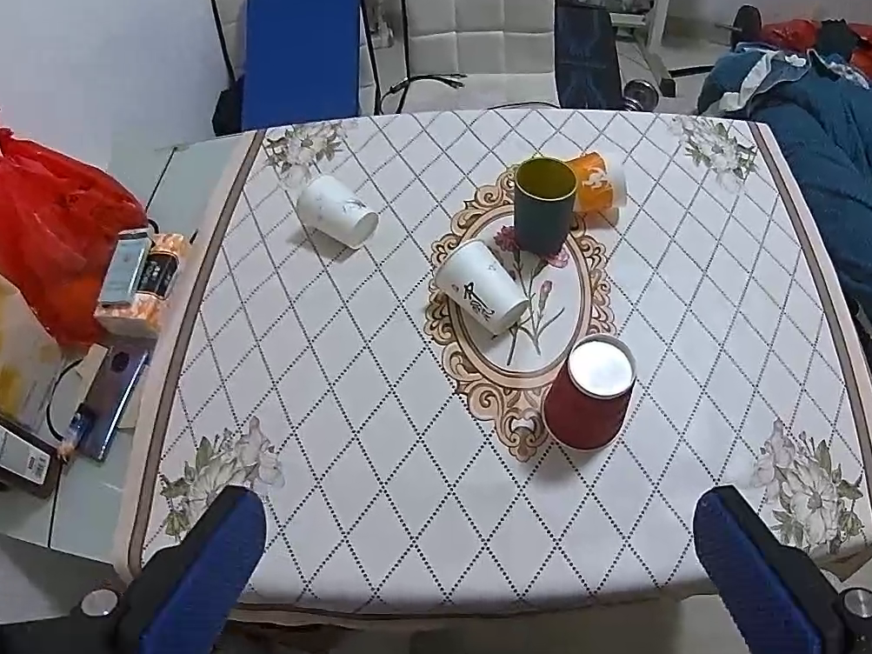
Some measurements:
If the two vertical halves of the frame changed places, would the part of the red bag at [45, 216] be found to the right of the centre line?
yes
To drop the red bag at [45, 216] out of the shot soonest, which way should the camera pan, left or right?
right
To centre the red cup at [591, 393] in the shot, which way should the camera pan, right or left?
right
